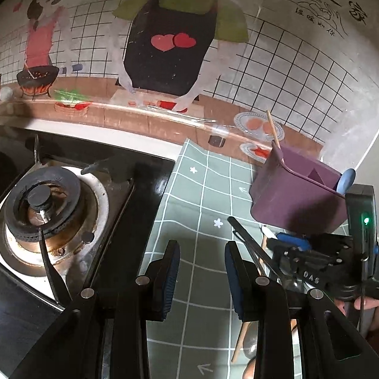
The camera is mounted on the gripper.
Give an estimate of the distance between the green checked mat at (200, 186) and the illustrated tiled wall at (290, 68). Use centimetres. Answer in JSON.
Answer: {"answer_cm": 28.8}
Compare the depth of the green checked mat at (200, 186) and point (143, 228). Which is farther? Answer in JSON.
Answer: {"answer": "green checked mat at (200, 186)"}
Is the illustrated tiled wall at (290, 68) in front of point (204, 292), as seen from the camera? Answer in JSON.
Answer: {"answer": false}
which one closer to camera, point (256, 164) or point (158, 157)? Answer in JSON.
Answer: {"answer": "point (158, 157)"}
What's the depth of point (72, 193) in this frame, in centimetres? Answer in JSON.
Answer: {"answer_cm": 18.6}
